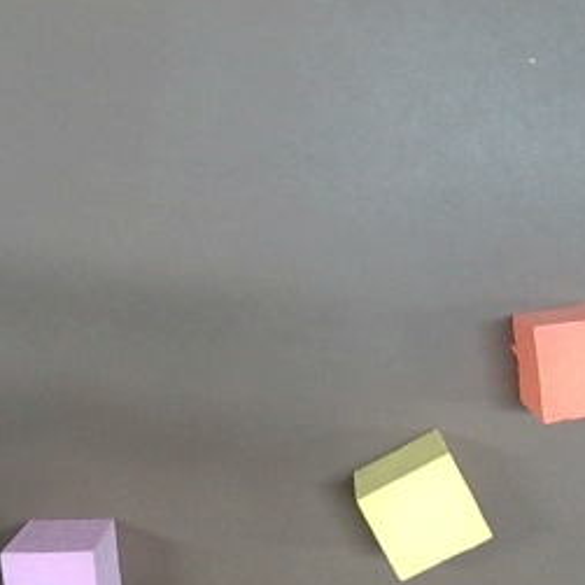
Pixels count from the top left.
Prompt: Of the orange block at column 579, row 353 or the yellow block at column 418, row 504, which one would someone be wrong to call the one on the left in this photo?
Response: the orange block

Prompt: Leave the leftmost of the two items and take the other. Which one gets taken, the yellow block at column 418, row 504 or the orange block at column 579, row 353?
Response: the orange block

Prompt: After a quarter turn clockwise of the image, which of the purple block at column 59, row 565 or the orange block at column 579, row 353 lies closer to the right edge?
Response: the orange block

